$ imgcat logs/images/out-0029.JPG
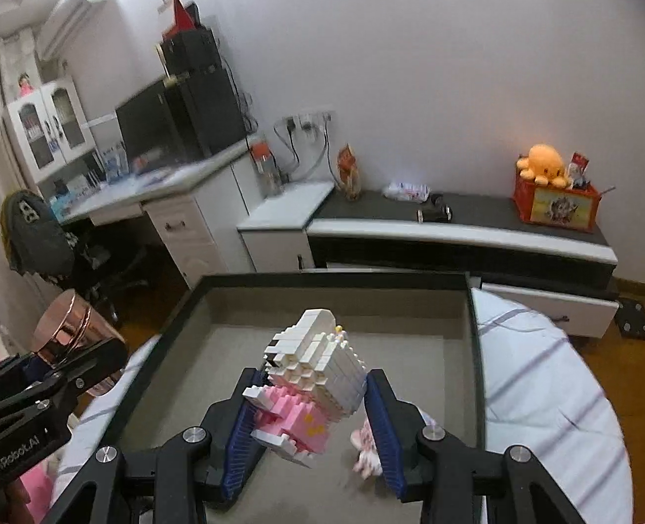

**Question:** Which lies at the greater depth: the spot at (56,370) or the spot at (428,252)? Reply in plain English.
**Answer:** The more distant is the spot at (428,252).

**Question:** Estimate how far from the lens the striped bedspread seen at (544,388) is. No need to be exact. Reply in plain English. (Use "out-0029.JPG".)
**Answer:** 19 cm.

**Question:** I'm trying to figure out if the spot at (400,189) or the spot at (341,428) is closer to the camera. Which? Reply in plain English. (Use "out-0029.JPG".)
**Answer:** The spot at (341,428), it seems.

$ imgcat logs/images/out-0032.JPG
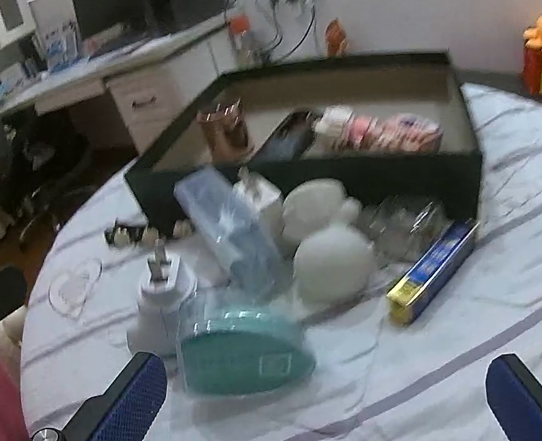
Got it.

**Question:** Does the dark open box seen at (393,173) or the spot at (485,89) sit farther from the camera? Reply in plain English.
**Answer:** The spot at (485,89), I'd say.

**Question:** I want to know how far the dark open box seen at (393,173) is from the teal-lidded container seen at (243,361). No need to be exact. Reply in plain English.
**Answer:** Somewhere around 15 cm.

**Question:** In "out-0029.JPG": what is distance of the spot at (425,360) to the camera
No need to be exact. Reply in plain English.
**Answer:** The depth is 25 cm.

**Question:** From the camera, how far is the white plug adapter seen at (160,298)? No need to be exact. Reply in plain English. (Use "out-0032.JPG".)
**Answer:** The camera is 20 cm from the white plug adapter seen at (160,298).

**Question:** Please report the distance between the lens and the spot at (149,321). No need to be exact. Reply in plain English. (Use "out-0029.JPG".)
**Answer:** The spot at (149,321) sits about 155 cm away.

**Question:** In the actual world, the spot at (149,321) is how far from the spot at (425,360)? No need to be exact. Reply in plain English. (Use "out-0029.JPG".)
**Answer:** I'd say 172 cm.

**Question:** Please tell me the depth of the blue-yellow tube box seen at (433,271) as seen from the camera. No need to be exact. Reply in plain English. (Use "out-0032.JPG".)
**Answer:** Estimated at 20 cm.

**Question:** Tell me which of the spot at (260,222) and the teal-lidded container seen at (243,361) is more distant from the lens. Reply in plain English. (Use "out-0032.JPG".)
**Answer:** It's the spot at (260,222).

